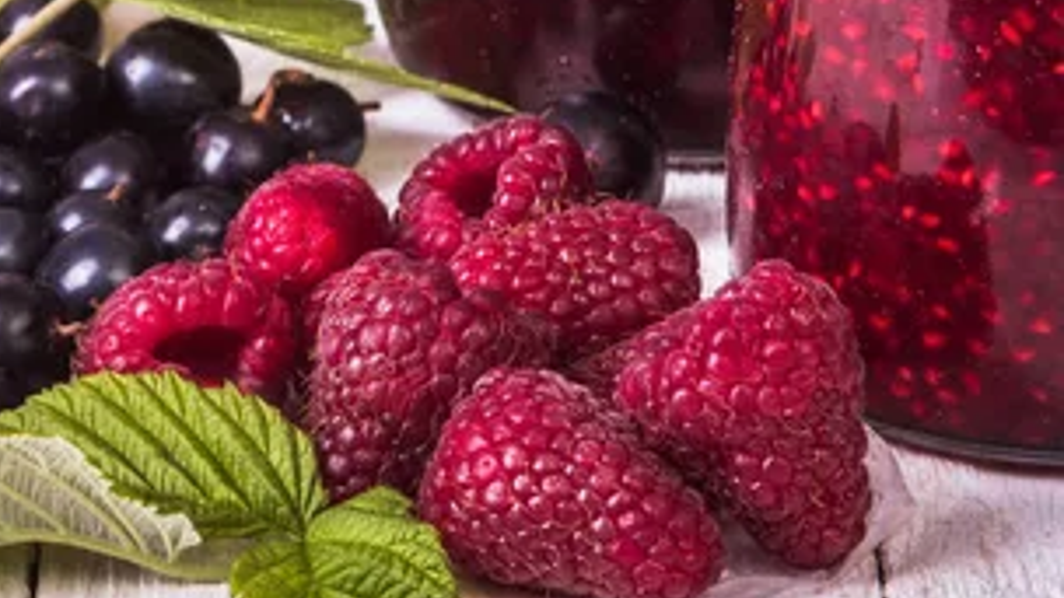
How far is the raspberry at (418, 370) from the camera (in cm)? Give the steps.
Opposite edges: (508, 312), (333, 497)
Real span: about 2.1 cm
Apparent span = sqrt((508 - 333)^2 + (497 - 312)^2) = 255 px
Focal length: about 5640 px
Distance from the camera = focal length * real span / apparent span = 5640 * 2.1 / 255 = 46.4 cm
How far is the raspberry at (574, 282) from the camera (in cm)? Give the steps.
Opposite edges: (465, 293), (693, 238)
Real span: about 2.0 cm
Apparent span = sqrt((693 - 465)^2 + (293 - 238)^2) = 235 px
Distance from the camera = focal length * real span / apparent span = 5640 * 2.0 / 235 = 48.0 cm
